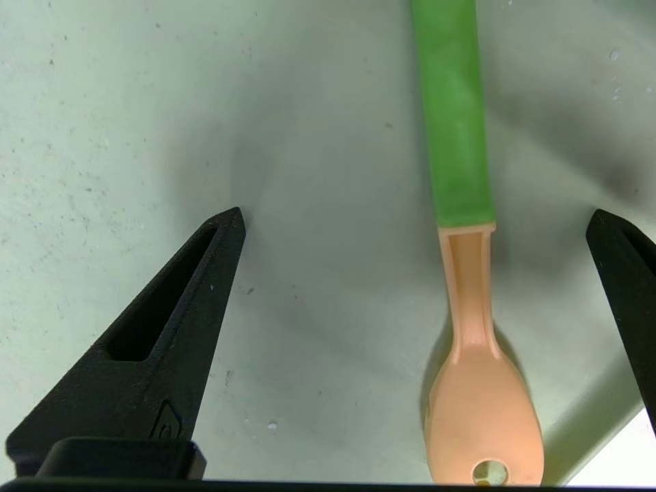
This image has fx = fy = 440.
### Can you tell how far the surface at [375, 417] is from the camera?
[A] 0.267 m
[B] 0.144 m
[B]

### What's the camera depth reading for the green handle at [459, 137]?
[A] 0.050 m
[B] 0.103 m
[B]

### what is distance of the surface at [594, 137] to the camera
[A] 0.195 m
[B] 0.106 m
[B]

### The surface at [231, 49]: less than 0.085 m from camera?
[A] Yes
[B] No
[B]

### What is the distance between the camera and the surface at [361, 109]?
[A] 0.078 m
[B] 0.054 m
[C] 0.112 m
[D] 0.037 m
[C]

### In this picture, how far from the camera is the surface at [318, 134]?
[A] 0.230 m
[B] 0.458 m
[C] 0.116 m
[C]

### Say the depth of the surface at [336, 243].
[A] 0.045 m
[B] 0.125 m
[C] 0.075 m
[B]

